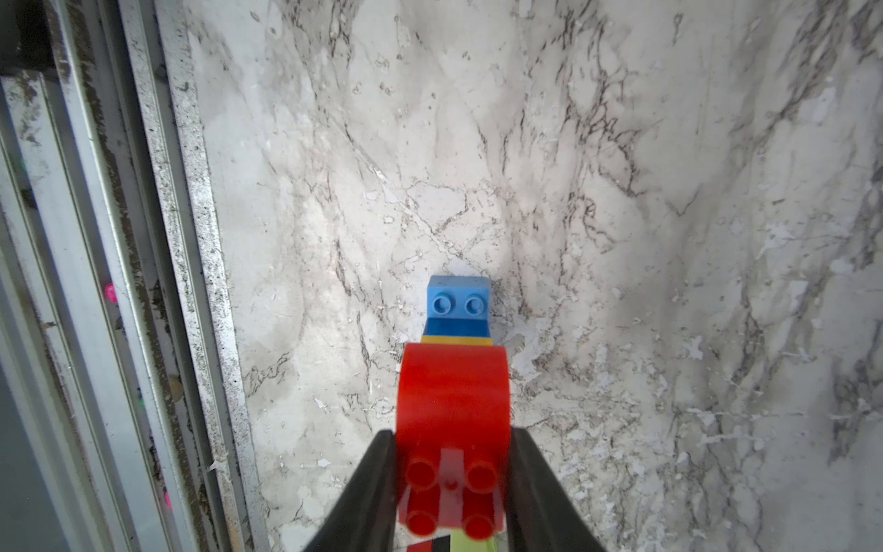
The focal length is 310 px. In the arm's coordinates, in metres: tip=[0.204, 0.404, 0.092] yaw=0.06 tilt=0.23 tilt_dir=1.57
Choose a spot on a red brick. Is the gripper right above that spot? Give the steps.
Red brick: at (451, 391)
Going straight down, the gripper lands at: (445, 450)
Gap right in the image ~ 0.001 m
Gap up in the image ~ 0.024 m
Image right, in the arm's axes = (cos(yaw), sin(yaw)) = (cos(0.06), sin(0.06)) = (0.998, 0.060)
Image up, in the arm's axes = (-sin(yaw), cos(yaw)) = (-0.060, 0.998)
Move = gap right * image right + gap up * image up = 0.001 * (0.998, 0.060) + 0.024 * (-0.060, 0.998) = (0.000, 0.024) m
New position = tip + move = (0.204, 0.404) + (0.000, 0.024) = (0.204, 0.428) m
Length of the move = sqrt(0.000**2 + 0.024**2) = 0.024 m
Lined up (within 0.02 m)? 0.024 >= 0.02, so no
